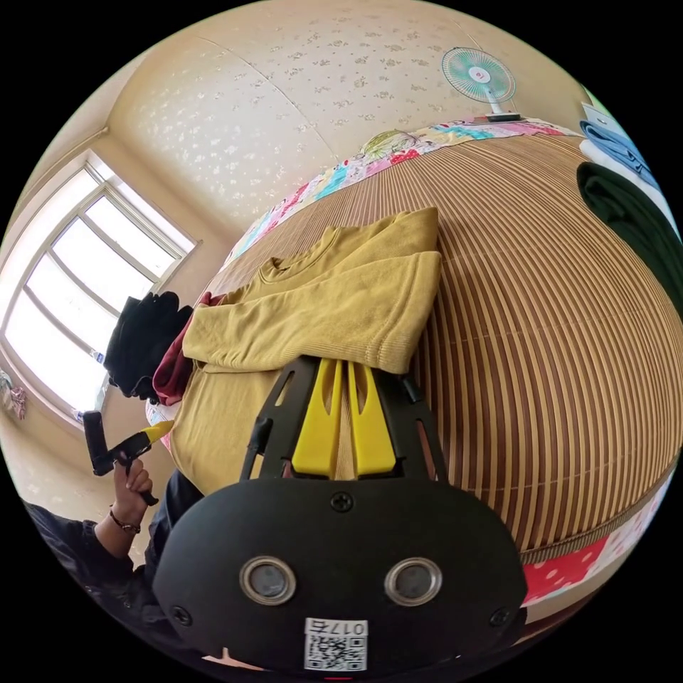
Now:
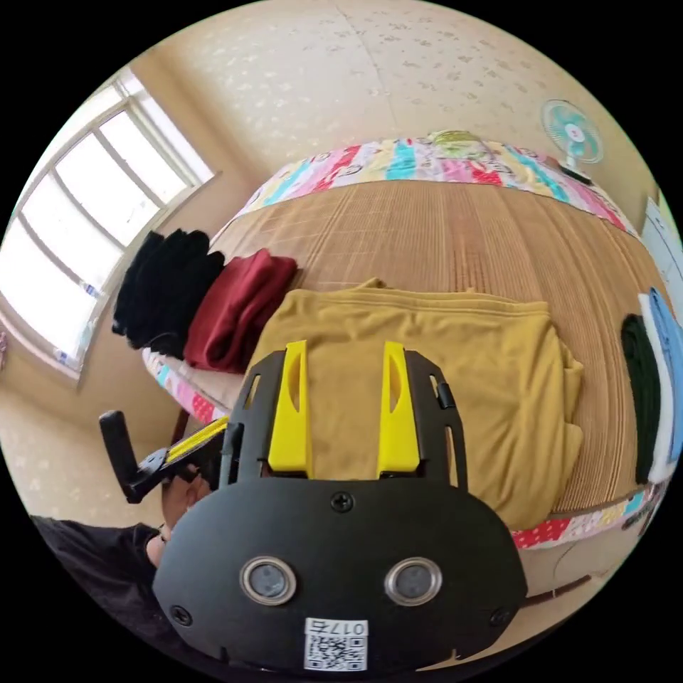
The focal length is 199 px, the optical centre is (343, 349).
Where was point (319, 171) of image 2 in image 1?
[274, 216]
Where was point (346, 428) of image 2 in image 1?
[227, 419]
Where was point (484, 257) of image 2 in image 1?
[378, 217]
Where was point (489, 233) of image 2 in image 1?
[390, 195]
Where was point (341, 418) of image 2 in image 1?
[225, 410]
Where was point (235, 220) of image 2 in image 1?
[214, 278]
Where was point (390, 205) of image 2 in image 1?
[309, 219]
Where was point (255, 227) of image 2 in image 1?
[222, 279]
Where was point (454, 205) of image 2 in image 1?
[363, 192]
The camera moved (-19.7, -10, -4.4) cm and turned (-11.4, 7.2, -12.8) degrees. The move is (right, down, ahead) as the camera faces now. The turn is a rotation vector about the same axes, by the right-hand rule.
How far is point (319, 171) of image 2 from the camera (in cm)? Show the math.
Match in image 1: (274, 216)
Lens distortion: too large to triangulate
Depth by eye ≈ 83.9 cm
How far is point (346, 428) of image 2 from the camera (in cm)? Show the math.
Match in image 1: (227, 419)
Lens distortion: too large to triangulate
Depth by eye ≈ 26.1 cm
